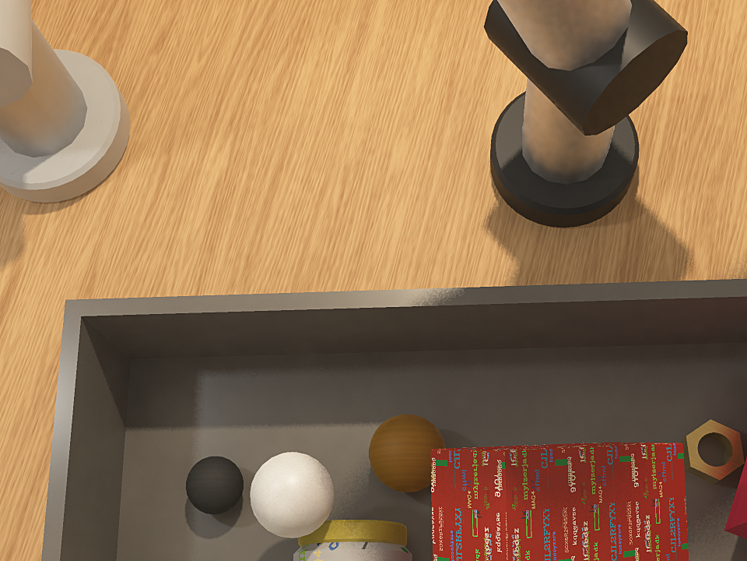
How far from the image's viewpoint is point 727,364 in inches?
32.76

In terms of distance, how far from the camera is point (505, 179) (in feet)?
2.833

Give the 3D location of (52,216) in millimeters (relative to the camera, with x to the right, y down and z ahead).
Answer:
(-272, -54, 926)

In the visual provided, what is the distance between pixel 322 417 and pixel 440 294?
162mm

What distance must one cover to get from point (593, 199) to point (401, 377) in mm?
204

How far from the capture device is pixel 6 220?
36.55 inches

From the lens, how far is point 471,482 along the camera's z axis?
23.65 inches

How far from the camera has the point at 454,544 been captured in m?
0.609

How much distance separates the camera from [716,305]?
0.746 metres

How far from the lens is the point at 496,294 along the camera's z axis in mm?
744

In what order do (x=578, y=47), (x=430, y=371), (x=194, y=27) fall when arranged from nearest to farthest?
1. (x=578, y=47)
2. (x=430, y=371)
3. (x=194, y=27)

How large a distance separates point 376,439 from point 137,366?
0.212m

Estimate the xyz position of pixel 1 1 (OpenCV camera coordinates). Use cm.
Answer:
(-25.0, -18.7, 73.4)

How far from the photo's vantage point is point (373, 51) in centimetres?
95.0

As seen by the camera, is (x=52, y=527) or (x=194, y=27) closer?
(x=52, y=527)

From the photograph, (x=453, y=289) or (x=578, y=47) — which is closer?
(x=578, y=47)

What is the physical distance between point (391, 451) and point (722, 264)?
12.08 inches
